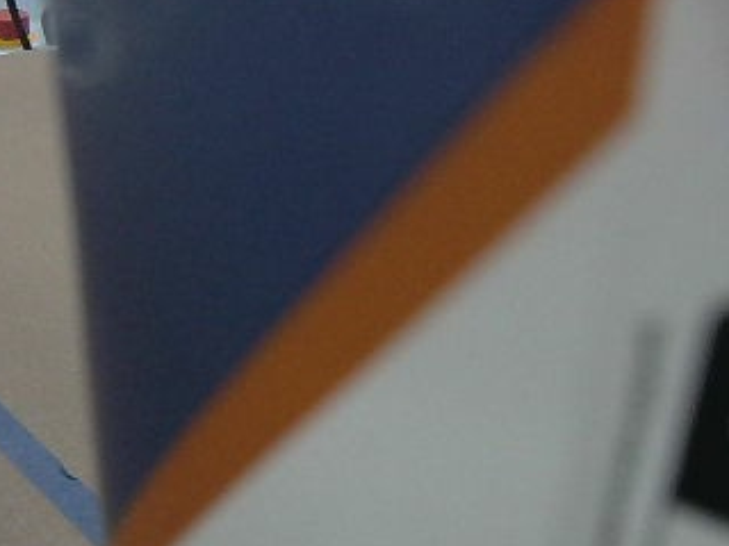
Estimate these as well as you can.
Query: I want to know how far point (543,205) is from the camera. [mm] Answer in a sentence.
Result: The depth of point (543,205) is 88 mm.
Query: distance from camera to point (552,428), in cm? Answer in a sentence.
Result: The z-distance from the camera to point (552,428) is 9.0 cm.
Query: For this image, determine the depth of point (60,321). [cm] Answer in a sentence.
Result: Relative to the camera, point (60,321) sits at a depth of 36.5 cm.
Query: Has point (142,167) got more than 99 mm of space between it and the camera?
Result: yes
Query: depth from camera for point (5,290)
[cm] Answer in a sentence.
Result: Looking through the camera, point (5,290) is about 38.1 cm away.
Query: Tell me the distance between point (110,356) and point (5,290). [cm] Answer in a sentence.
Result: Between point (110,356) and point (5,290), the distance is 25.3 cm.
